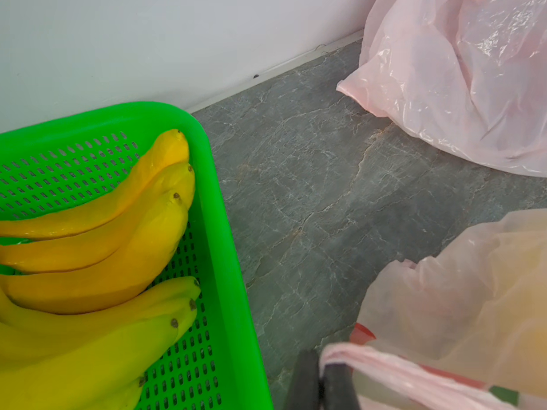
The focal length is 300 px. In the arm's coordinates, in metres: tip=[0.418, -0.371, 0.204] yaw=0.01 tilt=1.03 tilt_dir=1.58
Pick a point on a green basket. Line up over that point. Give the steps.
Green basket: at (216, 230)
Where the gripper would land: (310, 386)
Gap right in the picture ≈ -0.065 m
Gap up in the picture ≈ 0.085 m
Picture right, in the arm's axes = (cos(yaw), sin(yaw)) = (cos(0.01), sin(0.01)) = (1.000, 0.010)
Picture up, in the arm's axes = (-sin(yaw), cos(yaw)) = (-0.010, 1.000)
Move = gap right * picture right + gap up * picture up = -0.065 * (1.000, 0.010) + 0.085 * (-0.010, 1.000) = (-0.066, 0.084) m
Goal = tip + move = (0.418, -0.371) + (-0.066, 0.084) = (0.352, -0.287) m
Distance to move = sqrt((-0.066)^2 + 0.084^2) = 0.107 m
Lined up before moving (within 0.02 m)? 0.107 >= 0.02, so no
